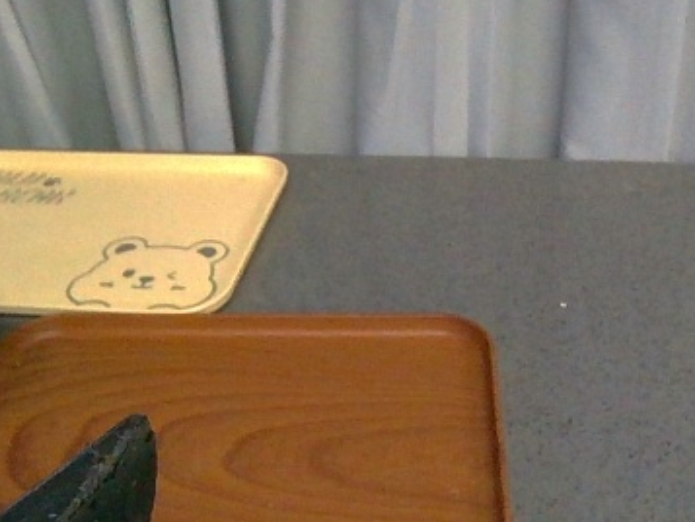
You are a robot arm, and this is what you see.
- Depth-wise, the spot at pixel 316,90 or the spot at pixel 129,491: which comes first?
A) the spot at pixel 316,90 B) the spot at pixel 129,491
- B
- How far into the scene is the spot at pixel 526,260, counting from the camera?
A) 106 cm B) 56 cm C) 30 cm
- B
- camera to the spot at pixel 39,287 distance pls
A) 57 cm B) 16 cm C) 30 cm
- A
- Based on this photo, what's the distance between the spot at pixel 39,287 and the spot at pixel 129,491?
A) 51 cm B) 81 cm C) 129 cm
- A
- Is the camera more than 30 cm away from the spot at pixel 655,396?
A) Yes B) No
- A
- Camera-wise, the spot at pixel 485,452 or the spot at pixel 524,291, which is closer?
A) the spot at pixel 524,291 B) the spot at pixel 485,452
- B
